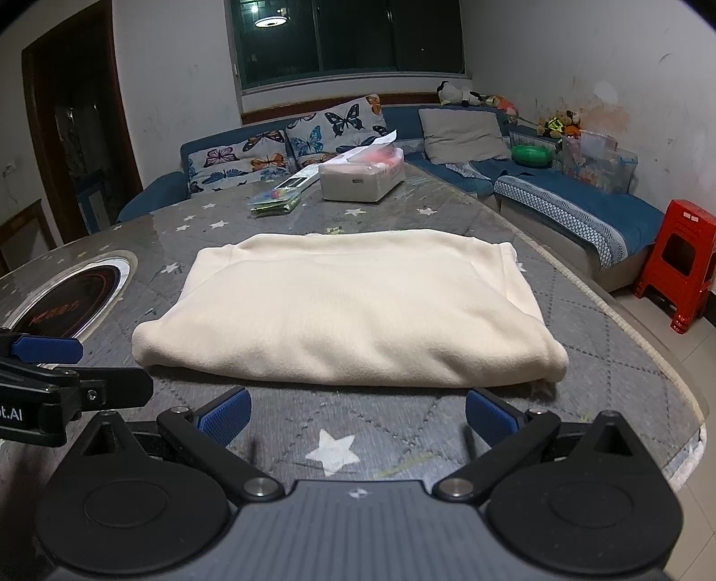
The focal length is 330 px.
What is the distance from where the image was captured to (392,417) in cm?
16.9

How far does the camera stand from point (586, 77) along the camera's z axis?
4.290 ft

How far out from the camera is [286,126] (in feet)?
5.917

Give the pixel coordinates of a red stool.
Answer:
(680, 264)

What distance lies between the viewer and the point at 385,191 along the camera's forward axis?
0.437m

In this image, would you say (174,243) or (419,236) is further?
(174,243)

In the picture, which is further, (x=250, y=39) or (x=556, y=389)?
(x=250, y=39)

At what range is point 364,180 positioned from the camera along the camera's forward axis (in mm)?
412

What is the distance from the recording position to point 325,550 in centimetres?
4.0

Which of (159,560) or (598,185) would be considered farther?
(598,185)

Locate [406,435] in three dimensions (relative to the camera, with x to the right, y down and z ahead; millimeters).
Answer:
(25, 64, 159)

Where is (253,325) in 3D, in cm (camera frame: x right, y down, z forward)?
(-6.4, 1.0, 19.9)

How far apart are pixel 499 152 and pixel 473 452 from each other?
2.280 meters

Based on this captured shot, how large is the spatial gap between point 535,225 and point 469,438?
1.511 m

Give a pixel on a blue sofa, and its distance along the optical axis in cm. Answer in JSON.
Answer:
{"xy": [559, 196], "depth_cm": 128.1}

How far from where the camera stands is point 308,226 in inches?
15.18

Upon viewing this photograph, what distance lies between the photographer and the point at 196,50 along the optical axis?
1440 mm

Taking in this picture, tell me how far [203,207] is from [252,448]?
49.2 cm

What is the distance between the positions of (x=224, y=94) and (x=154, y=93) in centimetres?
49.6
